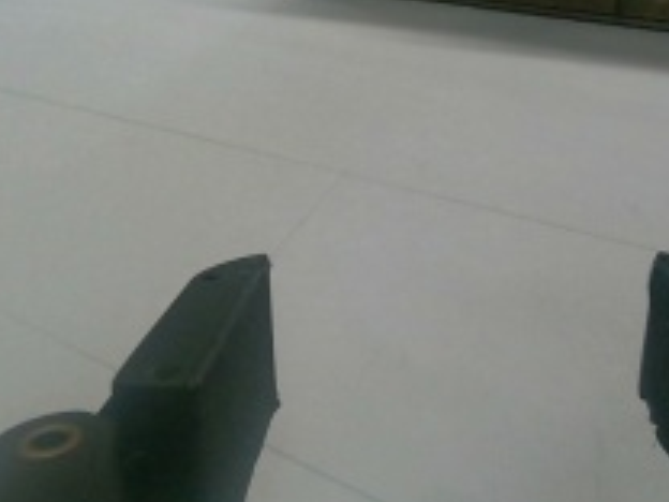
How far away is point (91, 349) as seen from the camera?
0.206 metres

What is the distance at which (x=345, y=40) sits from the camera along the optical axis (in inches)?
11.74

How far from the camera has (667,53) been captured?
0.786 feet

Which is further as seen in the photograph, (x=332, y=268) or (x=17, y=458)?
(x=332, y=268)

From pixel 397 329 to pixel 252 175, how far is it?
90 mm

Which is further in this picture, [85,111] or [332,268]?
[85,111]

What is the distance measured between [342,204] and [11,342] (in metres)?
0.108

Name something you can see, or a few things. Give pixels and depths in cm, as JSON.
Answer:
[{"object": "table", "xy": [43, 91], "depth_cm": 32.7}]

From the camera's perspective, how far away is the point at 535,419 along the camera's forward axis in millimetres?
156

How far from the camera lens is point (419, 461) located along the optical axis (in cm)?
15.6

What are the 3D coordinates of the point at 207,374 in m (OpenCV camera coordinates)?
(-0.013, 0.013, 0.073)

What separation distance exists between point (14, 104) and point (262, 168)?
14.5cm

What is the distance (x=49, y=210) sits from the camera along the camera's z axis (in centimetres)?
26.0

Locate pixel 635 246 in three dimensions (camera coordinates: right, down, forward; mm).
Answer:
(82, -1, 184)

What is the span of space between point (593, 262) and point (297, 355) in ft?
0.273

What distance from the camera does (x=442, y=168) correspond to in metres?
0.225

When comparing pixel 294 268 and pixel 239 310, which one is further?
pixel 294 268

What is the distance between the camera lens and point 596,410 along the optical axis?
0.153 meters
